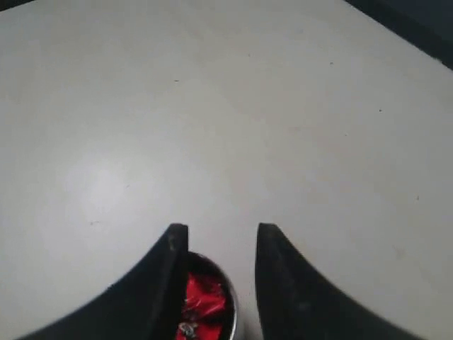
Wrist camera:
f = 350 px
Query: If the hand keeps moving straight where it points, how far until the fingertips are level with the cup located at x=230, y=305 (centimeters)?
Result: 4.0 centimeters
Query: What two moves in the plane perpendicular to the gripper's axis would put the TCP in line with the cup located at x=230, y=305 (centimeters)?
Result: 0.4 centimeters right / 6.3 centimeters down
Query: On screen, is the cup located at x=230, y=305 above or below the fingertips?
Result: below
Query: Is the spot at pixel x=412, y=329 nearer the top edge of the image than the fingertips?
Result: no
